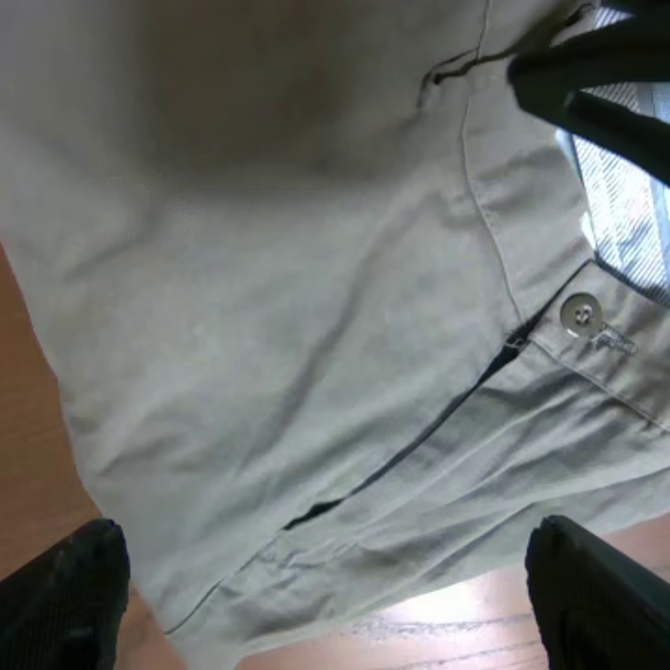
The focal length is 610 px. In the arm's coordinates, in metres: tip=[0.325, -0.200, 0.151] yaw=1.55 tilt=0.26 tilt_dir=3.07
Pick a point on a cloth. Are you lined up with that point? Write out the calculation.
Cloth: pixel (285, 207)
Where the gripper would land: (323, 370)
Error right in the picture ≈ -0.011 m
Error up in the picture ≈ 0.054 m
Picture right, in the arm's axes = (cos(yaw), sin(yaw)) = (cos(1.55), sin(1.55)) = (0.021, 1.000)
Picture up, in the arm's axes = (-sin(yaw), cos(yaw)) = (-1.000, 0.021)
Move = error right × picture right + error up × picture up = -0.011 × (0.021, 1.000) + 0.054 × (-1.000, 0.021) = (-0.054, -0.010) m
New position = tip + move = (0.325, -0.200) + (-0.054, -0.010) = (0.271, -0.210) m
Distance to move = √((-0.054)² + (-0.010)²) = 0.055 m
Lined up (within 0.02 m)? 0.055 ≥ 0.02, so no
